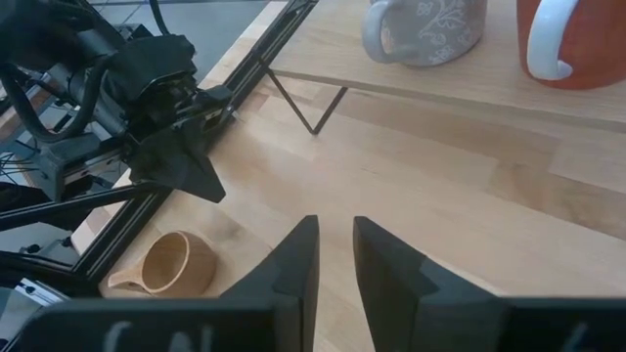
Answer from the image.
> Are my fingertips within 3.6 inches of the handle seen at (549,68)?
No
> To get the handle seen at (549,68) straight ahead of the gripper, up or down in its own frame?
Up
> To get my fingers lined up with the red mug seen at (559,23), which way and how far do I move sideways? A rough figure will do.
Right: 5 inches
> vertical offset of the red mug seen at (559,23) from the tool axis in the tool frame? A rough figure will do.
Up: 3 inches
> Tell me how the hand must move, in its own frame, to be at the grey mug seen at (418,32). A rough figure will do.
Right: 3 inches / up: 3 inches / forward: 7 inches
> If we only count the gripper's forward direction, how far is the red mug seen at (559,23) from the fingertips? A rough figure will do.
Roughly 3 inches
